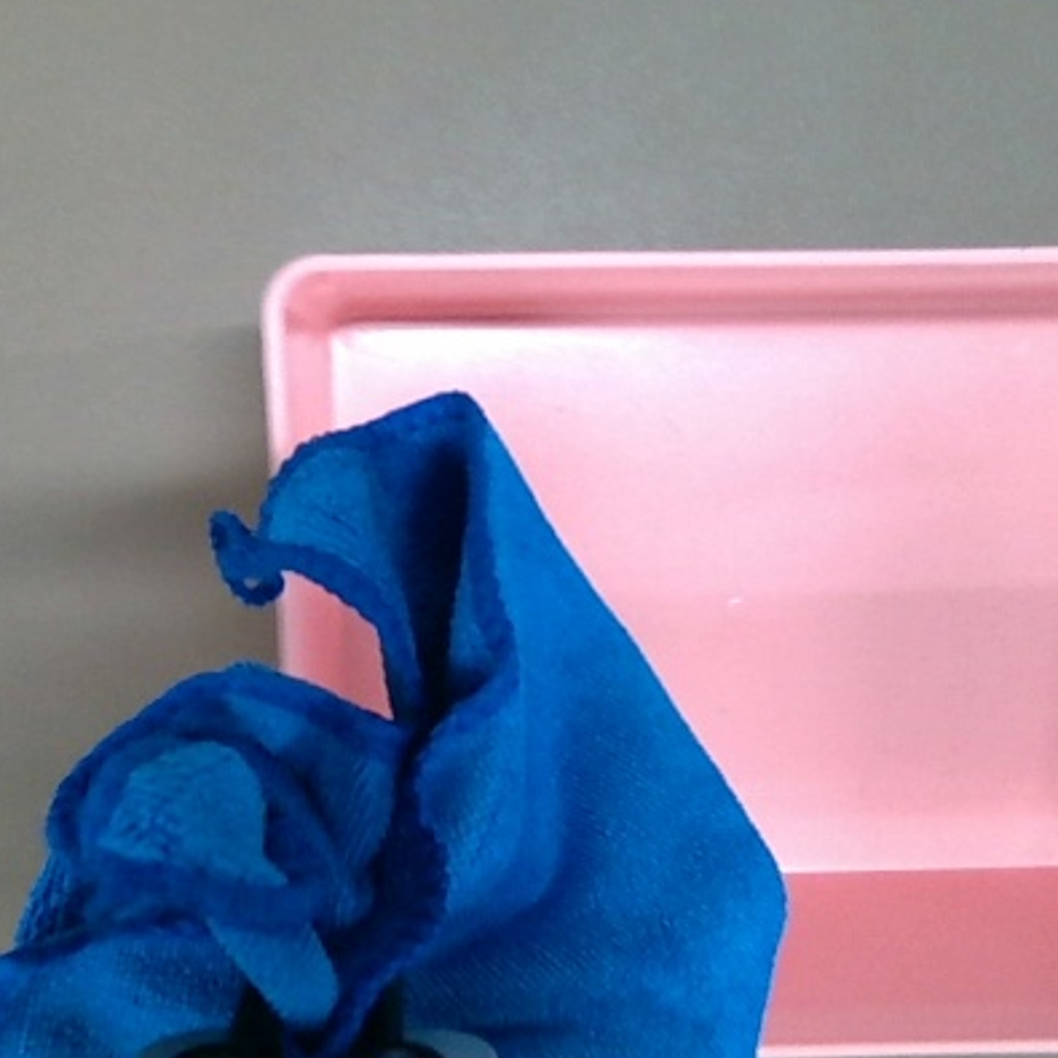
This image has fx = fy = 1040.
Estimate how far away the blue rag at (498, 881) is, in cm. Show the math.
Actual size ~ 9.3 cm
Edge pixels: (148, 709), (761, 1010)
Size in the image = sqrt((761 - 148)**2 + (1010 - 709)**2) = 683 px
Distance = focal length * actual size / size in the image = 1040 * 9.3 / 683 = 14.2 cm
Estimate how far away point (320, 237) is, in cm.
35.8
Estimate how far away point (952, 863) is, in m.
0.42
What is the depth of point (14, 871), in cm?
41.3
